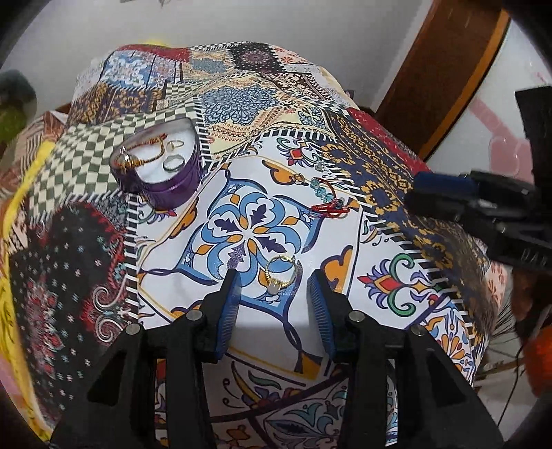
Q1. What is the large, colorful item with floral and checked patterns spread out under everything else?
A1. It is a patterned cloth covering.

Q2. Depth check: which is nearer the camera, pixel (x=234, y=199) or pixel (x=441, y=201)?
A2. Pixel (x=441, y=201)

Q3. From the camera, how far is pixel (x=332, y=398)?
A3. ~68 mm

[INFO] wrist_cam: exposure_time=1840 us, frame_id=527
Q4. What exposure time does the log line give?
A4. 1840 us

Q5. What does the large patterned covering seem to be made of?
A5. Fabric

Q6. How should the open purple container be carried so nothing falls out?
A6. Keep it level and upright.

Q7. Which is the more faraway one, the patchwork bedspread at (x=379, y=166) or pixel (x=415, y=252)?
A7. The patchwork bedspread at (x=379, y=166)

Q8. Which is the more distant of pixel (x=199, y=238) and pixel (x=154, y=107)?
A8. Pixel (x=154, y=107)

